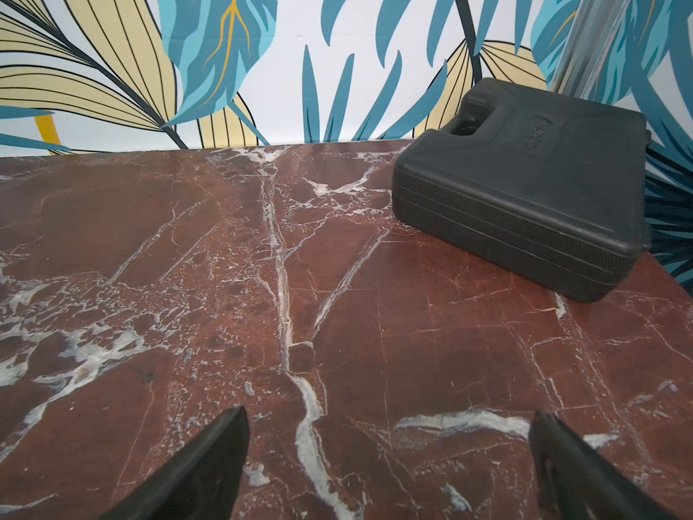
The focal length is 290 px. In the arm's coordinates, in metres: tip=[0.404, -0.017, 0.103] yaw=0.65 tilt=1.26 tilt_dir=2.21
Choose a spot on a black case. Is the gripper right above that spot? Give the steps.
Black case: at (524, 190)
Where the gripper would land: (382, 481)
Error right in the picture ≈ 0.107 m
Error up in the picture ≈ 0.160 m
Picture right, in the arm's axes = (cos(yaw), sin(yaw)) = (cos(0.65), sin(0.65)) = (0.796, 0.605)
Picture up, in the arm's axes = (-sin(yaw), cos(yaw)) = (-0.605, 0.796)
Move = error right × picture right + error up × picture up = 0.107 × (0.796, 0.605) + 0.160 × (-0.605, 0.796) = (-0.012, 0.192) m
Goal = tip + move = (0.404, -0.017) + (-0.012, 0.192) = (0.392, 0.175) m
Length of the move = √((-0.012)² + 0.192²) = 0.192 m
Lined up (within 0.02 m)? 0.192 ≥ 0.02, so no
